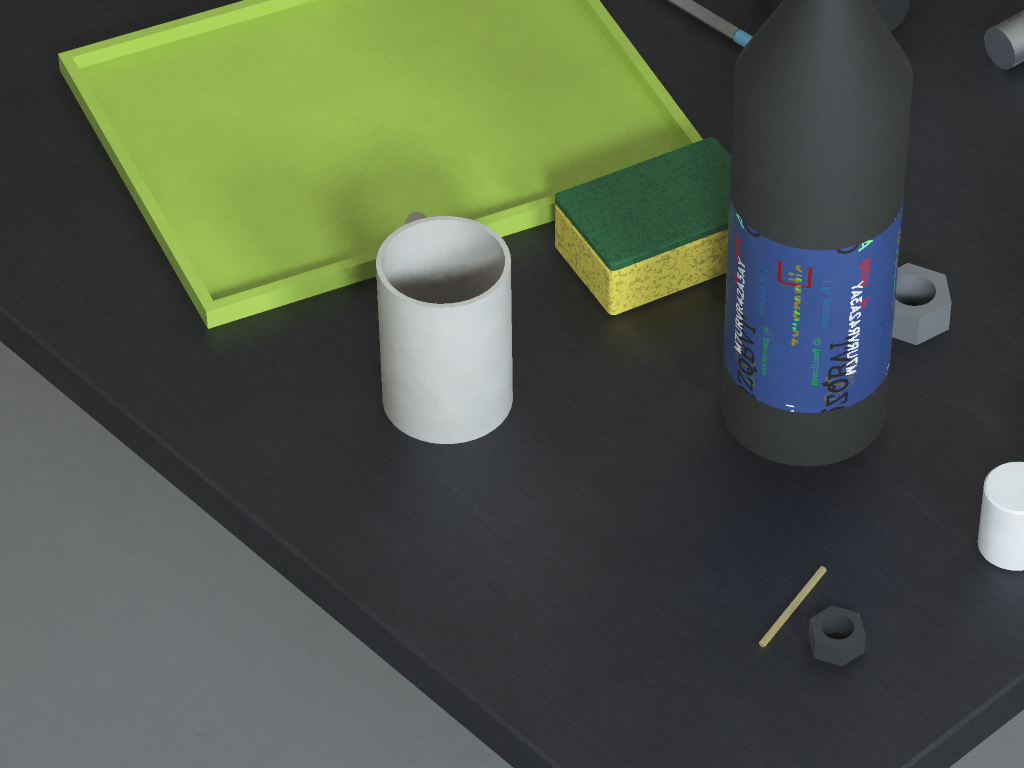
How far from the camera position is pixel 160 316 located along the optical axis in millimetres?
2107

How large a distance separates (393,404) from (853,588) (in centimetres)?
26.7

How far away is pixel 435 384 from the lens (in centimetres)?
200.4

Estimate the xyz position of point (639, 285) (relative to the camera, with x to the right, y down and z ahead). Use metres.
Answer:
(0.070, -0.054, 2.095)

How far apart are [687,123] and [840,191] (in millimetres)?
324

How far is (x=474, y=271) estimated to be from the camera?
6.670 feet

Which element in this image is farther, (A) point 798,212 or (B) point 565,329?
(B) point 565,329

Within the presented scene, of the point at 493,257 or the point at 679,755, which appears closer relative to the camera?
the point at 679,755

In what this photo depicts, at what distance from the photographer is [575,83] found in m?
2.239

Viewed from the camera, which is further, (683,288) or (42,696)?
(42,696)

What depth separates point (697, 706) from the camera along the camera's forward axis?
1.903 metres

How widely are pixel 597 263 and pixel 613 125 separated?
14.8 cm

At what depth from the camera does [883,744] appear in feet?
6.183

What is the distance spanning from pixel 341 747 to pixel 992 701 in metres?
1.253

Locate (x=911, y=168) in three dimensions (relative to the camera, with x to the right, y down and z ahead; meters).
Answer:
(0.228, -0.123, 2.188)

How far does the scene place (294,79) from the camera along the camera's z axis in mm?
2245

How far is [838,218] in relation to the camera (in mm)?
1897
